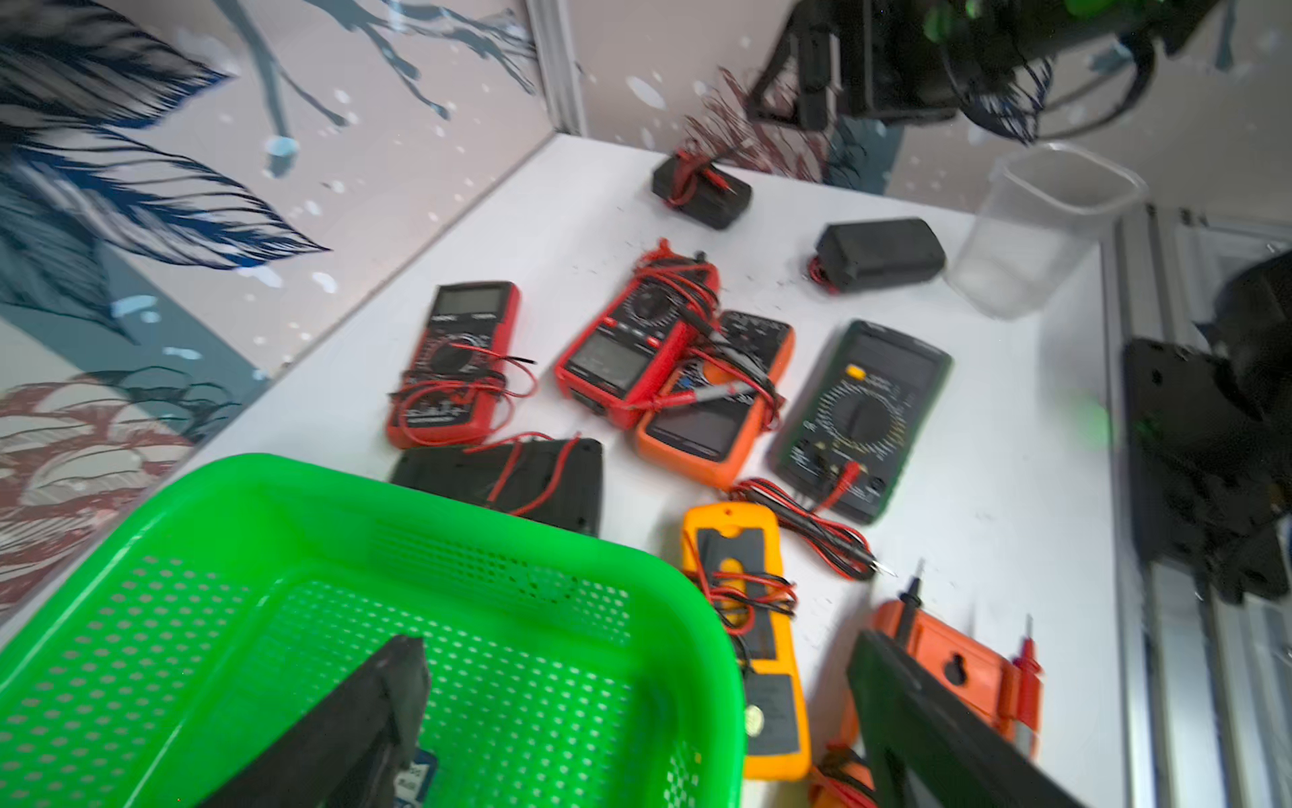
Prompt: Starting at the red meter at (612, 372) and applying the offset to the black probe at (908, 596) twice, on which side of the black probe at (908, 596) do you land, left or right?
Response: right

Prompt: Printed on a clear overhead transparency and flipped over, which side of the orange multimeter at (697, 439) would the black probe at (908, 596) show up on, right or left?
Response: left

